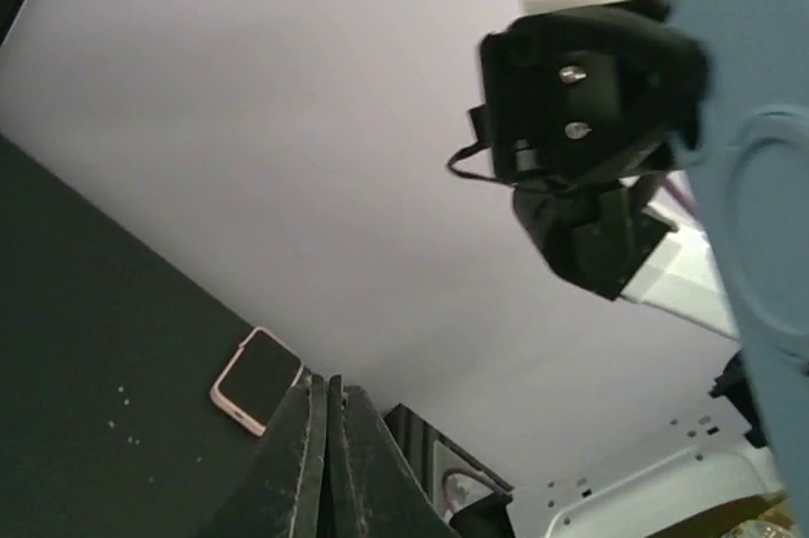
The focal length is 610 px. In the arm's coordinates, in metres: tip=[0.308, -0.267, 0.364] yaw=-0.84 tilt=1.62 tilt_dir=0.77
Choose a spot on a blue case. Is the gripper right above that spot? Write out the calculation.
Blue case: at (757, 142)
Spot straight below the gripper: below the picture
Offset right in the picture: about 0.067 m
Offset up in the picture: about 0.062 m
Picture right, in the arm's axes = (cos(yaw), sin(yaw)) = (cos(-0.84), sin(-0.84)) = (0.667, -0.745)
Picture up, in the arm's axes = (-sin(yaw), cos(yaw)) = (0.745, 0.667)
Move = offset right * picture right + offset up * picture up = 0.067 * (0.667, -0.745) + 0.062 * (0.745, 0.667) = (0.091, -0.009) m
Target = tip + move = (0.308, -0.267) + (0.091, -0.009) = (0.399, -0.276) m
Distance to move = sqrt(0.091^2 + (-0.009)^2) = 0.091 m
Lined up (within 0.02 m)? 0.091 >= 0.02, so no
